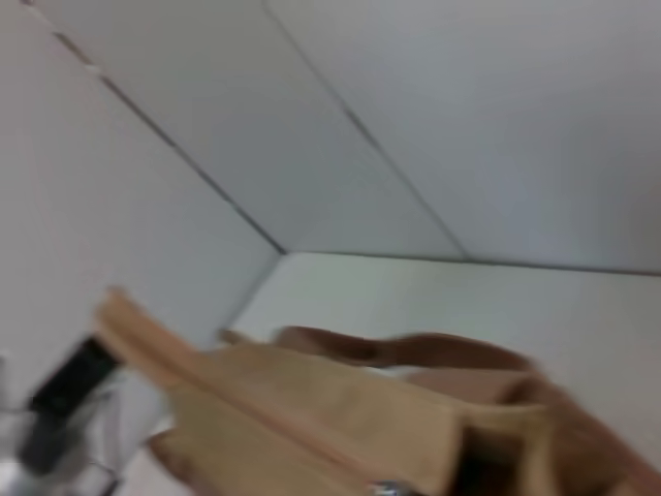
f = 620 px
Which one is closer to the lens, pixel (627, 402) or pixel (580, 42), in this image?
pixel (580, 42)
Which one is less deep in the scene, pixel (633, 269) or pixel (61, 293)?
pixel (633, 269)
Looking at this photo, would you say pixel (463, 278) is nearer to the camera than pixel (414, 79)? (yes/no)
no
